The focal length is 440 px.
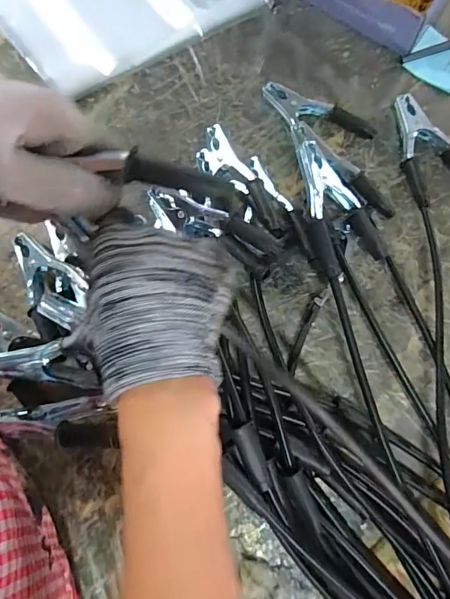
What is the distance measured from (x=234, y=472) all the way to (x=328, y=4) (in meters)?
0.560

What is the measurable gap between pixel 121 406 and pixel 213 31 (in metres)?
0.529

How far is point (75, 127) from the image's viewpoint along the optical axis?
23.0 cm

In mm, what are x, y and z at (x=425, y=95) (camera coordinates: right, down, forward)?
(260, -266, 528)

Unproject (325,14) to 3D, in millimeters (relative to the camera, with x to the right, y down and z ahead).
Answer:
(136, -386, 549)

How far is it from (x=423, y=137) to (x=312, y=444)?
15.01 inches

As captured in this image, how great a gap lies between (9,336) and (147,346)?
0.307 meters

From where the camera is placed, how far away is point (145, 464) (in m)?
0.222

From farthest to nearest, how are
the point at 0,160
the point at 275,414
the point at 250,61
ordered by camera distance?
the point at 250,61, the point at 275,414, the point at 0,160

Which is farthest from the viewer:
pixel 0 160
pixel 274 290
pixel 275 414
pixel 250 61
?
pixel 250 61

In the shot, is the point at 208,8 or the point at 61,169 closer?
the point at 61,169

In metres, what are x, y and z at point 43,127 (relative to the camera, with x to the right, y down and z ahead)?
(-0.092, -0.089, 0.222)

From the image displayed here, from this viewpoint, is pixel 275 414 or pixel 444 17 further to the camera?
pixel 444 17

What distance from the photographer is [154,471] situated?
8.67 inches

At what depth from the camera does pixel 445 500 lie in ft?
1.482

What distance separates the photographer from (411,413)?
0.467m

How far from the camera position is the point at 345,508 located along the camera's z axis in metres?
0.456

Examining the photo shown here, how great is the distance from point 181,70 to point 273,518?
0.522m

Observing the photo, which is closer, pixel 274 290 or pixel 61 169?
pixel 61 169

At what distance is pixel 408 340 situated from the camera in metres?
0.479

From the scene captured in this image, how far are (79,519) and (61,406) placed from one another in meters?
0.111

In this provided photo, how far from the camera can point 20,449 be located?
47.4 cm

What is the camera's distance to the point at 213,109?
21.19 inches
